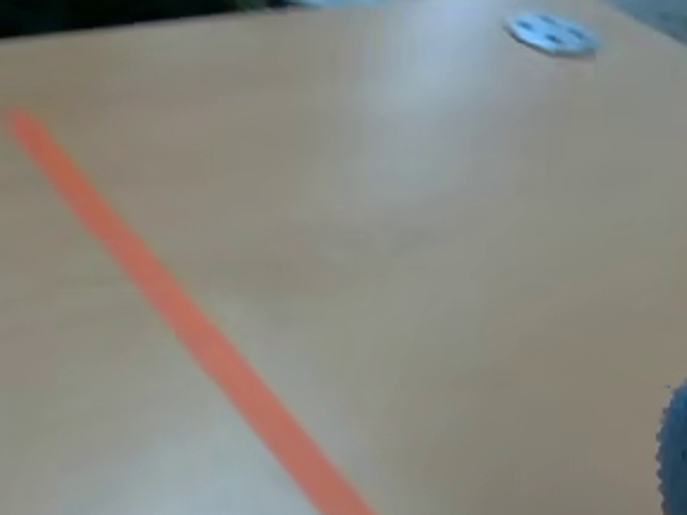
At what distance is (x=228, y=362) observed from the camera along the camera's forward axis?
0.404 metres

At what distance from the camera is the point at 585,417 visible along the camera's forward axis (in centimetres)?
42.4

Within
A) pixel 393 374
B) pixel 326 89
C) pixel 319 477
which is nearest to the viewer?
pixel 319 477

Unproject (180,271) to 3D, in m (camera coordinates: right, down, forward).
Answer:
(-0.078, 0.007, 0.446)

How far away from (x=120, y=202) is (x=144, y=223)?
0.84 inches

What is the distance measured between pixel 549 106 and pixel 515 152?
0.070m

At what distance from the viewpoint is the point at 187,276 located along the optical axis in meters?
0.444

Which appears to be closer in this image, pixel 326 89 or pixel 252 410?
pixel 252 410

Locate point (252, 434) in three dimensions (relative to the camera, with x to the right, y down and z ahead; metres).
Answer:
(-0.037, 0.072, 0.375)

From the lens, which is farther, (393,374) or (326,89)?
(326,89)

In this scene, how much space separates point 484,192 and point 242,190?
0.140 m

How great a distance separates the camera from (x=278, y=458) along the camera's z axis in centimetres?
36.8

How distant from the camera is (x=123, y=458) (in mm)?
350

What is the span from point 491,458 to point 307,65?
33.0cm

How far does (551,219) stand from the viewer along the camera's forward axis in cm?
54.7

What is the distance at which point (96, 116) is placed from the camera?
0.539 metres

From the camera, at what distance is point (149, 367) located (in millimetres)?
392

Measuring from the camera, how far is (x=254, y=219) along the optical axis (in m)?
0.491

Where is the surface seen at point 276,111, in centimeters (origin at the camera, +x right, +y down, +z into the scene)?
(-4.2, -8.7, 58.0)

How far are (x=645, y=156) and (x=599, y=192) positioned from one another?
0.208ft

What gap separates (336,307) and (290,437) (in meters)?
0.087

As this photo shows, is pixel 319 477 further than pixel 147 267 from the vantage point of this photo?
No

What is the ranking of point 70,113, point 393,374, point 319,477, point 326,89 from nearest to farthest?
point 319,477 → point 393,374 → point 70,113 → point 326,89
